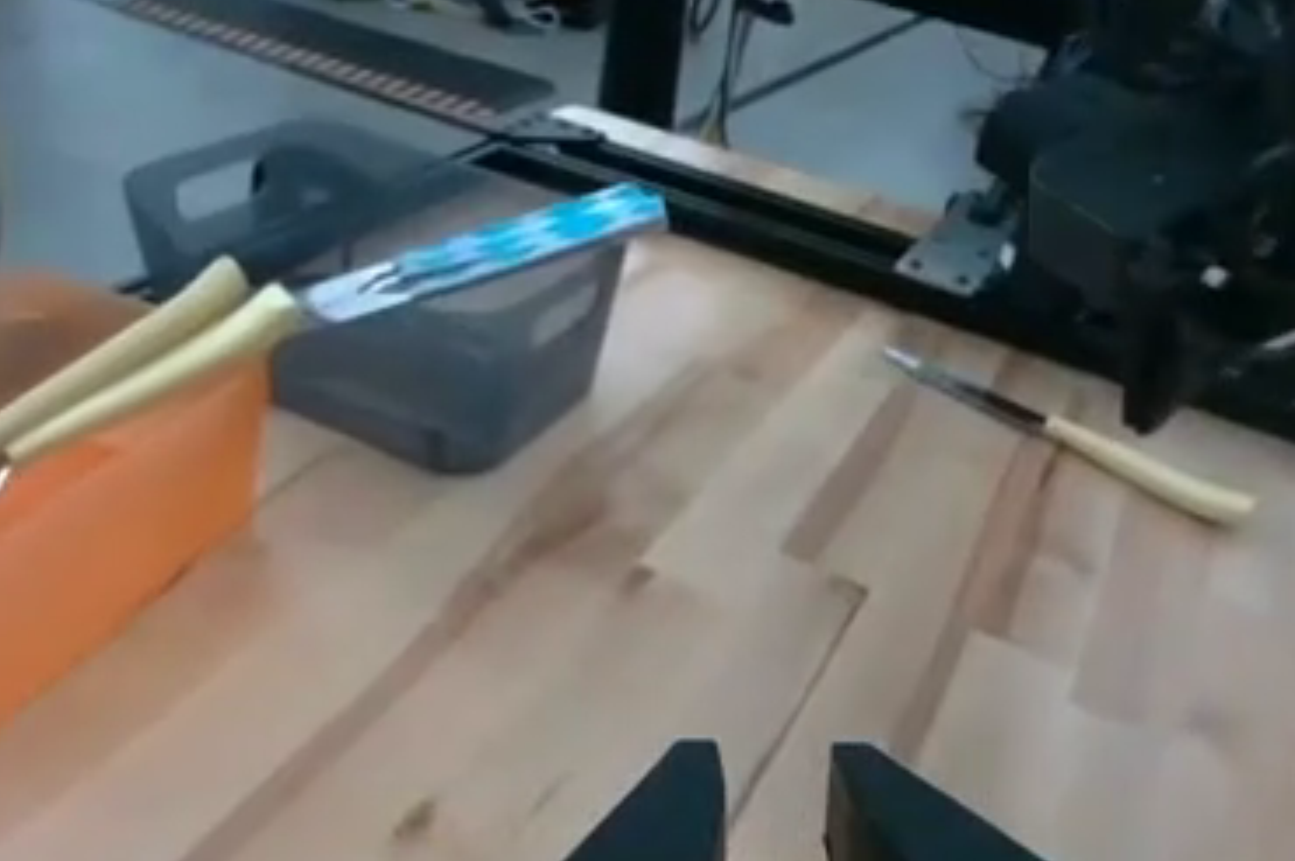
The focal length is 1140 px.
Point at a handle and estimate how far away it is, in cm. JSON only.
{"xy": [264, 320], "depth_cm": 40.5}
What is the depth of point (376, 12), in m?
4.318
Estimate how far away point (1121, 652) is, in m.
0.464
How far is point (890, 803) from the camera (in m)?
0.091
